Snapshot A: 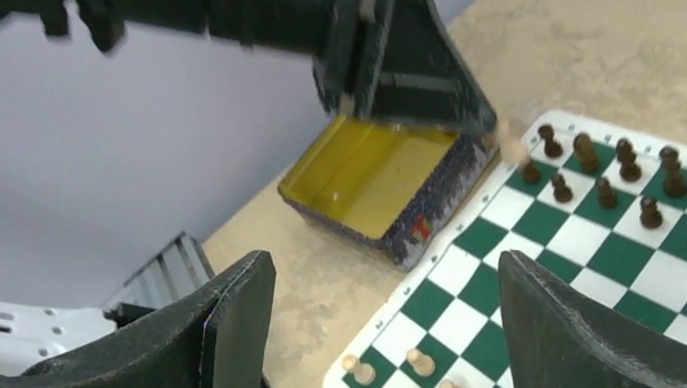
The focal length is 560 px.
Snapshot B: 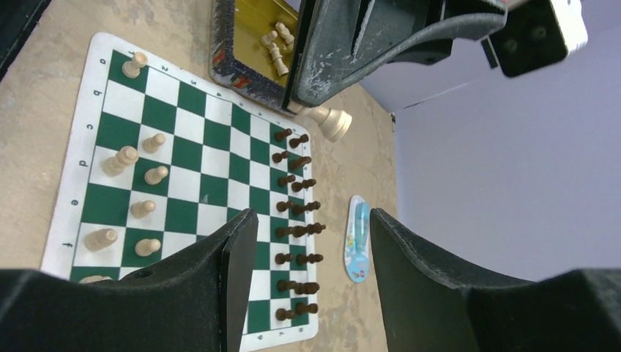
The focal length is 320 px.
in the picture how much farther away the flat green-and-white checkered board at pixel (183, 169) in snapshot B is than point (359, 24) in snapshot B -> That's about 211 mm.
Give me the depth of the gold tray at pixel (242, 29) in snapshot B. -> Looks like 492 mm.
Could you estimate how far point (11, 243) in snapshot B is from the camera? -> Looks like 240 mm.
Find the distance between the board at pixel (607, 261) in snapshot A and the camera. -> Estimated at 402 mm.
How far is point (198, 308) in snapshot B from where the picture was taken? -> Close to 72 mm.
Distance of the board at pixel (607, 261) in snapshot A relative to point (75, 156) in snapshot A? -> Around 544 mm.
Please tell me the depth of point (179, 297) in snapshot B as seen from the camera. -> I'd say 63 mm.
